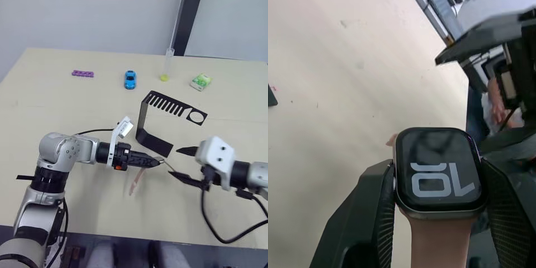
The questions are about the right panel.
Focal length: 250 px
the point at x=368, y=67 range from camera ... 0.29 meters
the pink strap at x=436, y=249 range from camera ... 0.09 meters
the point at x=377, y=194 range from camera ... 0.07 meters
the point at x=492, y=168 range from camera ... 0.09 meters
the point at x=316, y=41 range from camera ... 0.25 meters
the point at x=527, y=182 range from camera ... 0.07 meters
